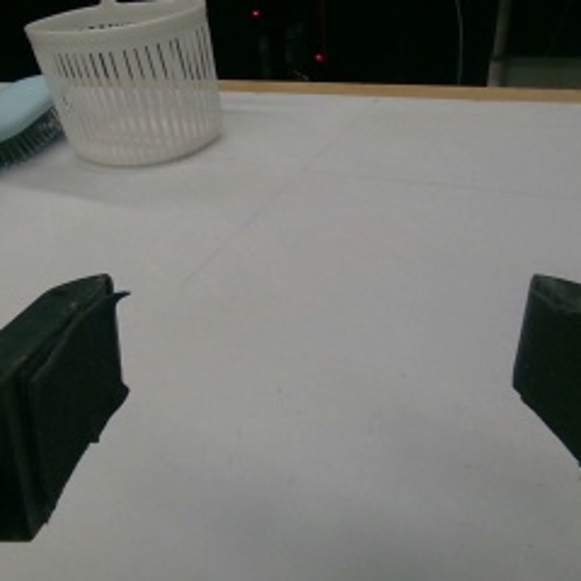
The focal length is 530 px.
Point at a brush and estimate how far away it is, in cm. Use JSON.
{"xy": [10, 124], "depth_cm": 39.9}
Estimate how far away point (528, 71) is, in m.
1.52
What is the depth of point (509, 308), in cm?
21.4
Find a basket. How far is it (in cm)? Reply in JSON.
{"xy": [124, 54], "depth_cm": 32.6}
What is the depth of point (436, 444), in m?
0.17
